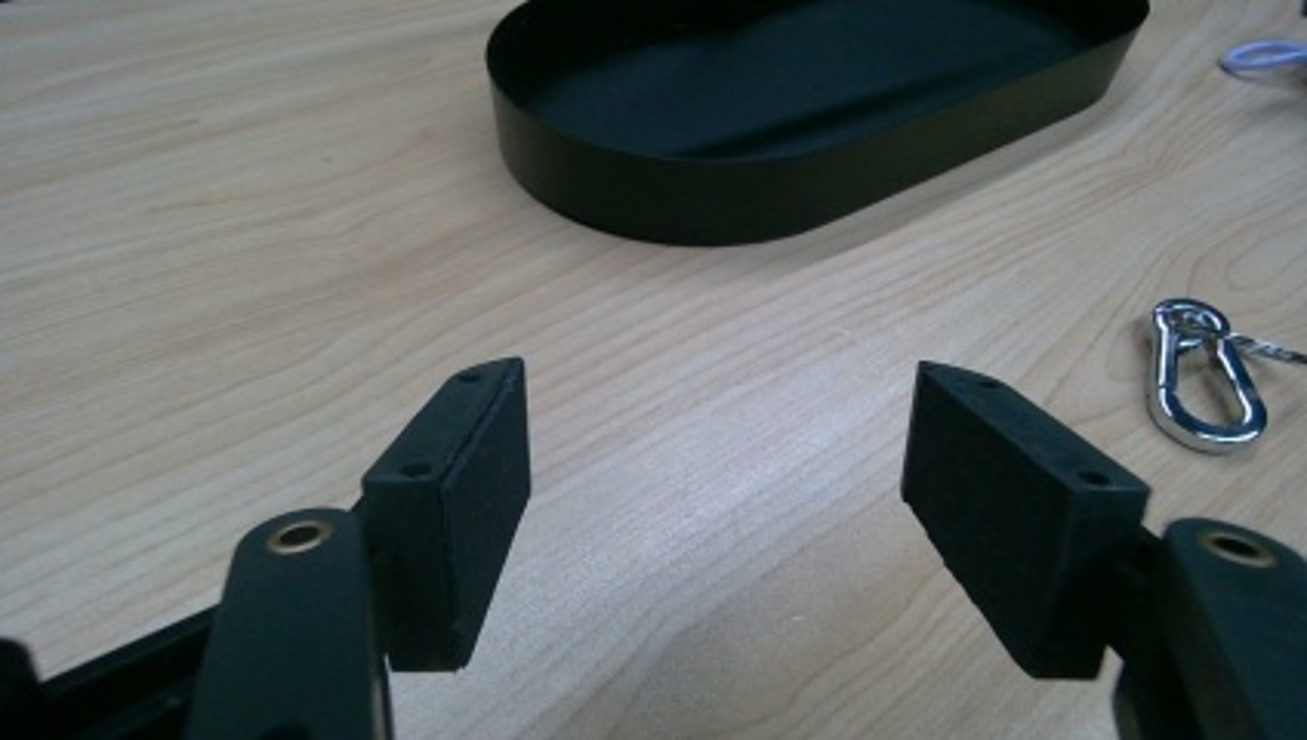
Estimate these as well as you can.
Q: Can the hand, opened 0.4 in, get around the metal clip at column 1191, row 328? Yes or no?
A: no
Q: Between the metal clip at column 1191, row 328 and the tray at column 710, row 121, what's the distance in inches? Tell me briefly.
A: The distance is about 6.8 in.
